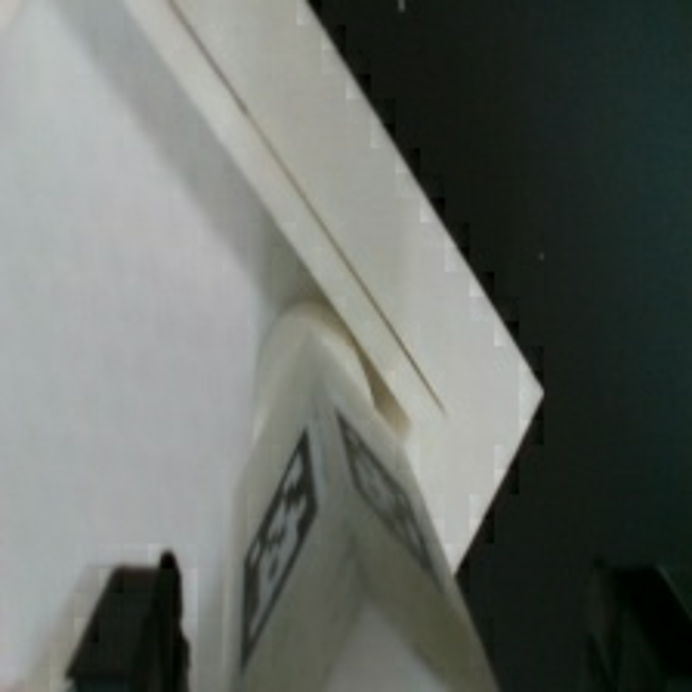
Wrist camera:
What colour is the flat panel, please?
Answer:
The flat panel is white.
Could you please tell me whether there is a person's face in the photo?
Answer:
No, there isn't.
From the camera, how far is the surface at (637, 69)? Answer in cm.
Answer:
Estimated at 15.7 cm.
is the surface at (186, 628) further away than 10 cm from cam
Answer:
Yes.
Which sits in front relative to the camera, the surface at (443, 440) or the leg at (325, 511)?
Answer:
The leg at (325, 511) sits closer.
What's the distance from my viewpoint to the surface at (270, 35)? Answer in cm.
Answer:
The camera is 11.3 cm from the surface at (270, 35).
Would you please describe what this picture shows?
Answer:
A pale post-like piece with black-and-white square markers on its sides sits against the raised edge of a flat white panel near its corner, with a dark background to the right and dark gripper tips at the bottom edges.
